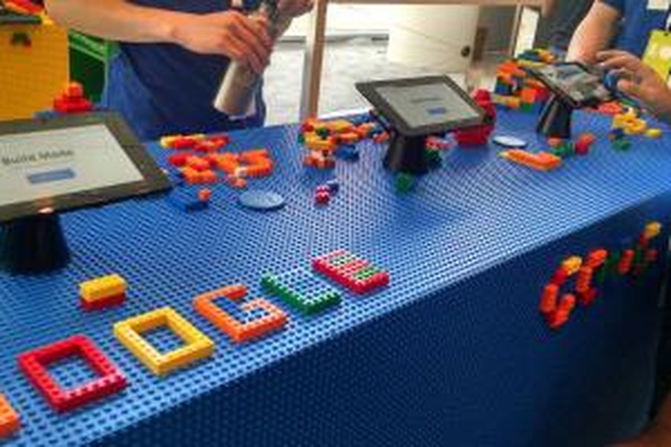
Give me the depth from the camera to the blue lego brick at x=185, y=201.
That's 1.53 m.
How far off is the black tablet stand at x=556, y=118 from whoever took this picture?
2.05 m or so.
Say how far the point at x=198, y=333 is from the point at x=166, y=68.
About 0.89 m, straight-line.
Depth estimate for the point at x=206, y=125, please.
The point at x=206, y=125 sits about 2.10 m away.
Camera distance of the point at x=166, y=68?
Close to 2.01 m.
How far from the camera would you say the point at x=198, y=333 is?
Roughly 1.24 m from the viewpoint.
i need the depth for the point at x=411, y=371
Around 1.43 m.
